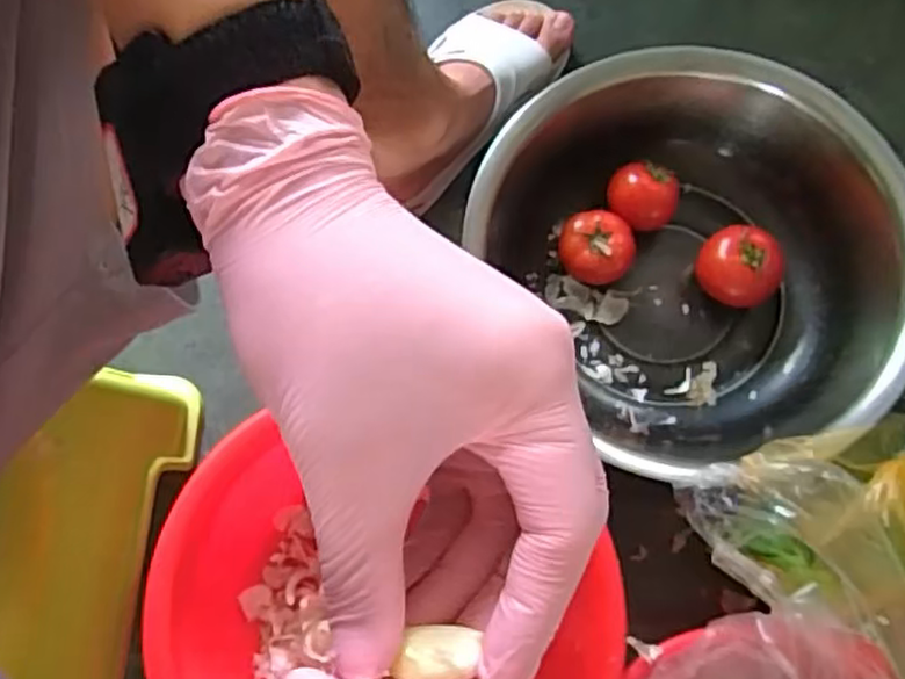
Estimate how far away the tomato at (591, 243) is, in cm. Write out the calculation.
Edge pixels: (556, 249), (636, 249)
Actual size: about 7.4 cm
Apparent size = 636 - 556 = 80 px
Focal length: about 810 px
Depth = focal length * actual size / apparent size = 810 * 7.4 / 80 = 74.9 cm
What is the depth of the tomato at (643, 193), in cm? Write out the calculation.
Edge pixels: (606, 197), (679, 197)
Actual size: about 6.9 cm
Apparent size = 679 - 606 = 73 px
Depth = focal length * actual size / apparent size = 810 * 6.9 / 73 = 76.6 cm
